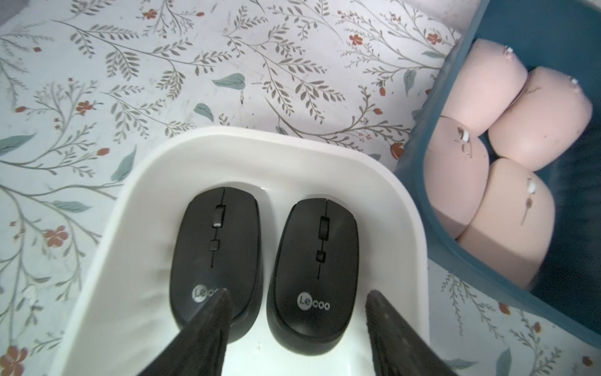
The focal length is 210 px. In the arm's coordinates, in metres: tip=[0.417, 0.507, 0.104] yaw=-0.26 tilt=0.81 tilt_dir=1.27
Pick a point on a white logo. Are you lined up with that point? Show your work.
White logo: at (305, 302)
Where the gripper would land if it went straight down: (295, 293)
Gap right in the picture ≈ 0.008 m
Gap up in the picture ≈ -0.005 m
Picture right, in the arm's axes = (cos(yaw), sin(yaw)) = (cos(-0.26), sin(-0.26)) = (0.966, -0.257)
Picture up, in the arm's axes = (-sin(yaw), cos(yaw)) = (0.257, 0.966)
Move = gap right × picture right + gap up × picture up = 0.008 × (0.966, -0.257) + (-0.005) × (0.257, 0.966) = (0.006, -0.007) m
Target = tip + move = (0.417, 0.507) + (0.006, -0.007) = (0.423, 0.500) m
Distance to move = √(0.006² + (-0.007)²) = 0.009 m
Lined up (within 0.02 m)? 0.009 < 0.02, so yes
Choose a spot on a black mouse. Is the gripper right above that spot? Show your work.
Black mouse: at (315, 270)
Where the gripper would land if it went straight down: (295, 293)
Gap right in the picture ≈ 0.014 m
Gap up in the picture ≈ 0.012 m
Picture right, in the arm's axes = (cos(yaw), sin(yaw)) = (cos(-0.26), sin(-0.26)) = (0.966, -0.257)
Picture up, in the arm's axes = (-sin(yaw), cos(yaw)) = (0.257, 0.966)
Move = gap right × picture right + gap up × picture up = 0.014 × (0.966, -0.257) + 0.012 × (0.257, 0.966) = (0.017, 0.008) m
Target = tip + move = (0.417, 0.507) + (0.017, 0.008) = (0.434, 0.515) m
Distance to move = √(0.017² + 0.008²) = 0.019 m
Lined up (within 0.02 m)? 0.019 < 0.02, so yes
